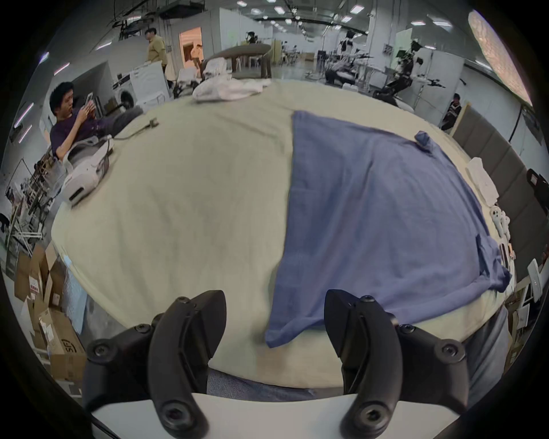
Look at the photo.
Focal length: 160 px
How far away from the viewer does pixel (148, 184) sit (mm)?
about 231 mm
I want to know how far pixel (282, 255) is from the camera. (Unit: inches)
about 6.9 in
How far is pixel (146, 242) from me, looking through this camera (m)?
about 0.174 m
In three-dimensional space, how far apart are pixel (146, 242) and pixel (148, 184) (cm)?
about 12.2 cm
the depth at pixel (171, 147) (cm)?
about 29.4 cm
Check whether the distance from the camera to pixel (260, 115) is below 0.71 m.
yes
